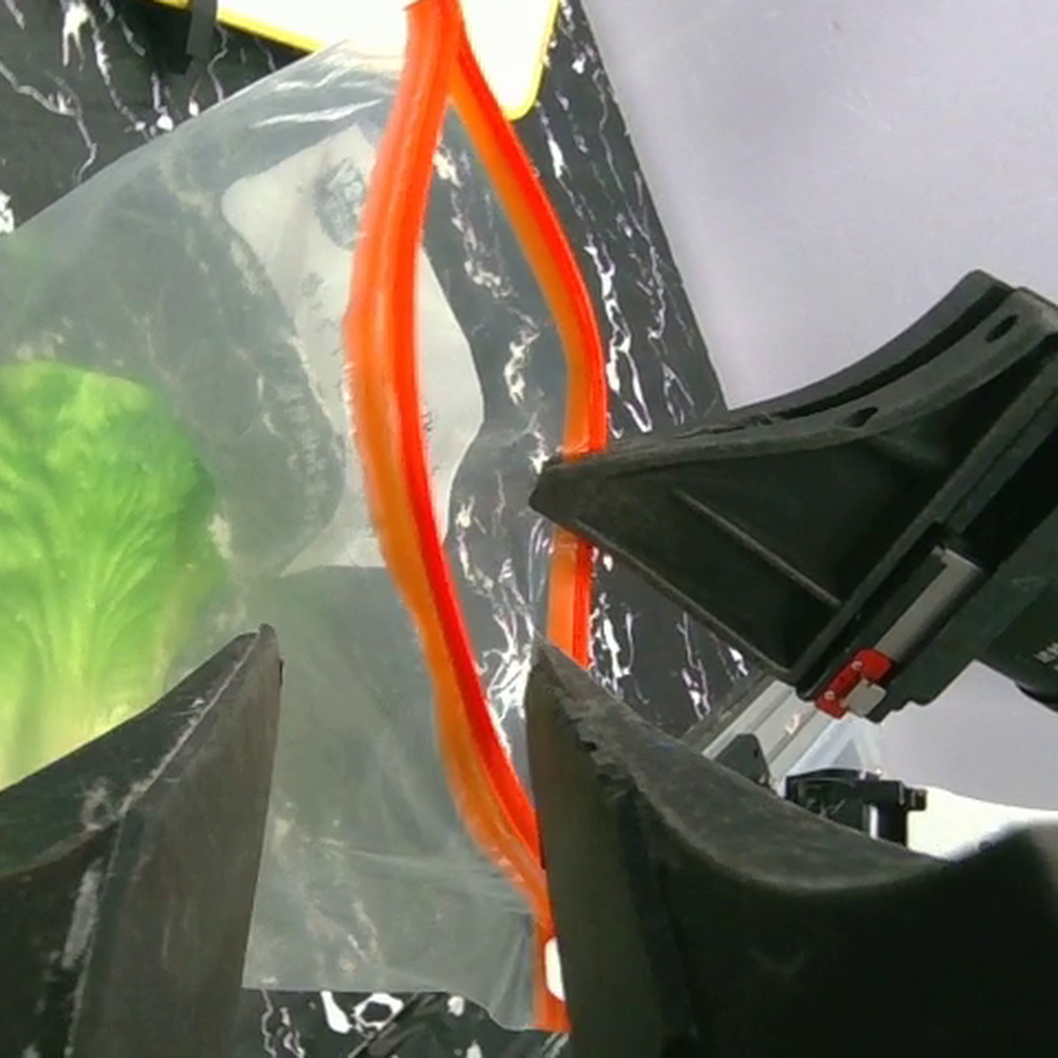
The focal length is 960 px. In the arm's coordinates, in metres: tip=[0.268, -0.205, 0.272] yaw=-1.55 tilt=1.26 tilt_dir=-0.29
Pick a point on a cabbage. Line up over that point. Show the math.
Cabbage: at (9, 556)
Where the gripper would land: (4, 718)
Offset right in the image ≈ -0.008 m
Offset up in the image ≈ 0.044 m
Image right, in the arm's axes = (cos(yaw), sin(yaw)) = (cos(-1.55), sin(-1.55)) = (0.021, -1.000)
Image up, in the arm's axes = (-sin(yaw), cos(yaw)) = (1.000, 0.021)
Move = offset right × image right + offset up × image up = -0.008 × (0.021, -1.000) + 0.044 × (1.000, 0.021) = (0.044, 0.009) m
Target = tip + move = (0.268, -0.205) + (0.044, 0.009) = (0.312, -0.196) m
Length of the move = √(0.044² + 0.009²) = 0.045 m
Lined up before moving (within 0.02 m)? 0.045 ≥ 0.02, so no
